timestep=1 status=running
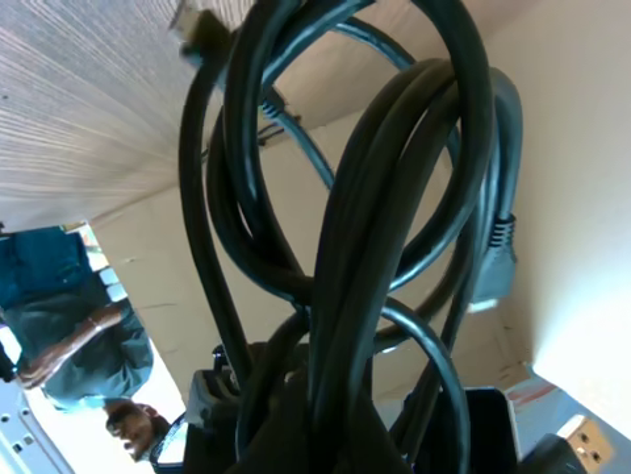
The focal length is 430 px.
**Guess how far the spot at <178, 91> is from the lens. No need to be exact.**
32 cm.

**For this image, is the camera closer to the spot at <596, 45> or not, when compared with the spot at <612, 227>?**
Yes.

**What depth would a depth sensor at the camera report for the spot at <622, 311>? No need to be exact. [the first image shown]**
64 cm.

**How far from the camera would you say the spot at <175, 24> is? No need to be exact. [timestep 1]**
21 cm.

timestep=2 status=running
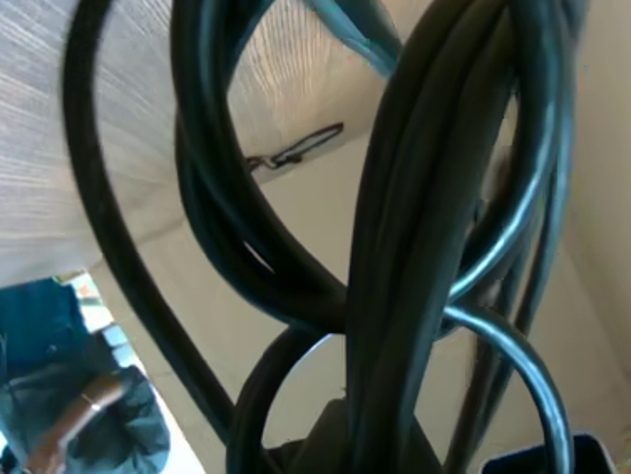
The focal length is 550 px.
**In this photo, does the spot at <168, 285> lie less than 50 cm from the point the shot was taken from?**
No.

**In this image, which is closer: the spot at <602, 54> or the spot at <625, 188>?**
The spot at <602, 54>.

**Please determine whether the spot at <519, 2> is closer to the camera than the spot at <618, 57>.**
Yes.

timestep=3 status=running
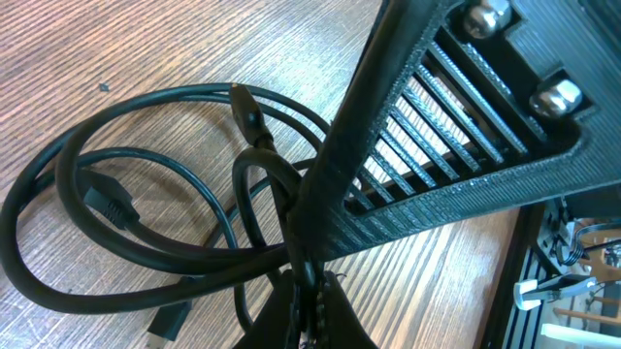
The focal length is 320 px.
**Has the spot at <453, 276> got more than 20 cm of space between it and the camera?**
Yes.

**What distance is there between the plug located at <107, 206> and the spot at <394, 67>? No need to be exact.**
13 cm.

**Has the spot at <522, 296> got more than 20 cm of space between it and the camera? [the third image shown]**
Yes.

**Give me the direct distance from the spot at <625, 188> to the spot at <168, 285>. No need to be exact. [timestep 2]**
75 cm.

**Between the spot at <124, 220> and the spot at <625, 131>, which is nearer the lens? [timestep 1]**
The spot at <625, 131>.

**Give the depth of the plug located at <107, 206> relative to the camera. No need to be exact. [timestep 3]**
14 cm.

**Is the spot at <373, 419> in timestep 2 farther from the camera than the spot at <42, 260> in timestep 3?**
No.

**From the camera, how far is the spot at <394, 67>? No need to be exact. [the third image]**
6 cm.

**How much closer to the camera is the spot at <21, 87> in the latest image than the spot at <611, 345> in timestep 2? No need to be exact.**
84 cm.

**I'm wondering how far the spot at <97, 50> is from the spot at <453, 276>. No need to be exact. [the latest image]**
33 cm.

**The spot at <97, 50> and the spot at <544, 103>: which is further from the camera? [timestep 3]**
The spot at <97, 50>.

